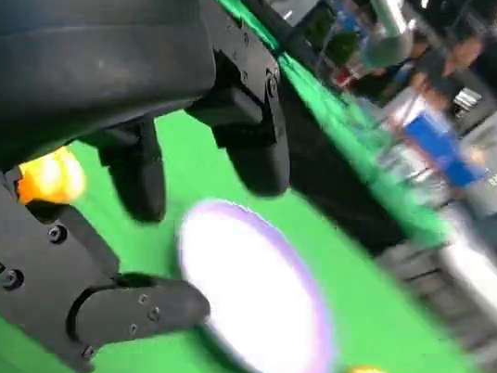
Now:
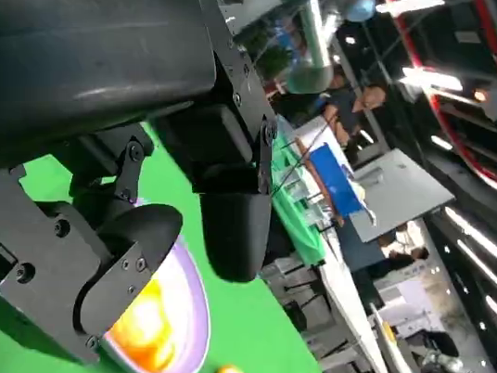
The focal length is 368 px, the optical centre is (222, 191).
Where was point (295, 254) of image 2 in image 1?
[409, 240]
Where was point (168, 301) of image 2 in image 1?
[281, 302]
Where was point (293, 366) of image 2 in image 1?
[437, 362]
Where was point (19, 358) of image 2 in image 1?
[144, 371]
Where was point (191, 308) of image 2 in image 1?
[307, 308]
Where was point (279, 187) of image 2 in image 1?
[376, 170]
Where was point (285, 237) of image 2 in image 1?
[392, 223]
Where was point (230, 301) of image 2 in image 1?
[348, 296]
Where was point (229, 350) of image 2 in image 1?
[358, 349]
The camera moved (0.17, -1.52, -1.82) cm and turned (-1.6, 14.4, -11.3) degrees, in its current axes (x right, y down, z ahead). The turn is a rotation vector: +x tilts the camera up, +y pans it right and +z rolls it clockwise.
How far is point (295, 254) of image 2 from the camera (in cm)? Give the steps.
In image 1: (409, 240)
Lens distortion: small
Without the rotation = (409, 240) rotated by (1.6, -14.4, 11.3) degrees = (293, 250)
Disparity in y = 250 - 254 = -4 px, too small to triangulate
Depth by eye ≈ 111.0 cm
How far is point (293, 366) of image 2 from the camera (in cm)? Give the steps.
In image 1: (437, 362)
Lens distortion: small
Without the rotation = (437, 362) rotated by (1.6, -14.4, 11.3) degrees = (294, 361)
Disparity in y = 361 - 366 = -5 px, too small to triangulate
Depth by eye ≈ 69.3 cm
